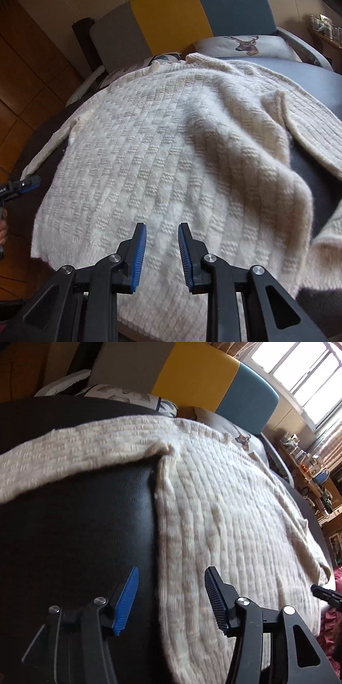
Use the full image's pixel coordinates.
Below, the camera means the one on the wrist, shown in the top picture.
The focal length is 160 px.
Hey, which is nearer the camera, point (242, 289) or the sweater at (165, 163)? point (242, 289)
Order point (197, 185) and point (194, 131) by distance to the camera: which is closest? point (197, 185)
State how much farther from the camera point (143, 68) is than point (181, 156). 19.1 centimeters
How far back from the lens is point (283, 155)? 15.4 centimeters
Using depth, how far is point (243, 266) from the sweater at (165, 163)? 14.7 centimeters
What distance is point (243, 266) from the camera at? 11.3 centimeters
